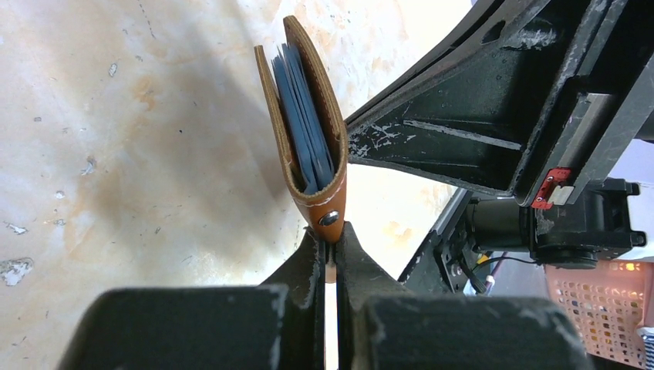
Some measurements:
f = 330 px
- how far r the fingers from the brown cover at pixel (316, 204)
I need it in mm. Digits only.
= 59
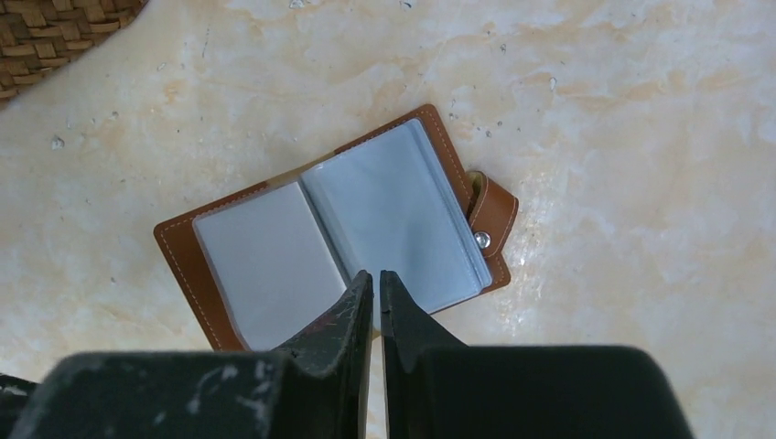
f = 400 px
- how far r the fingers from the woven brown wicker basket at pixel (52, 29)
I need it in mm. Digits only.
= 209
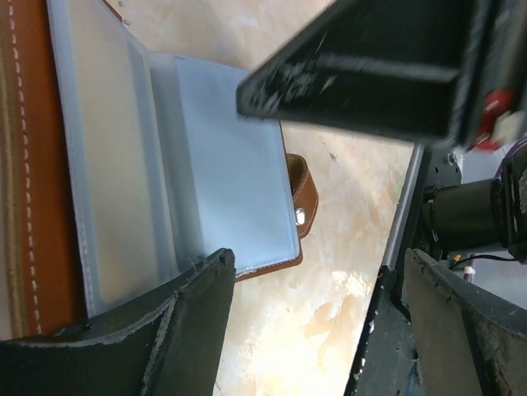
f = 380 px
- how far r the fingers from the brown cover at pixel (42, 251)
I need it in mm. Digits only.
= 93
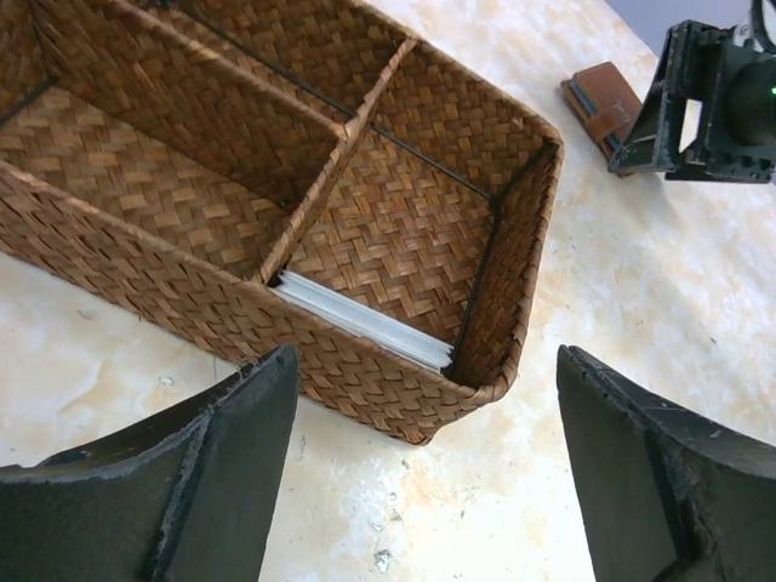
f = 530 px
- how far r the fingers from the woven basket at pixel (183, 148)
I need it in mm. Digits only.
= 211
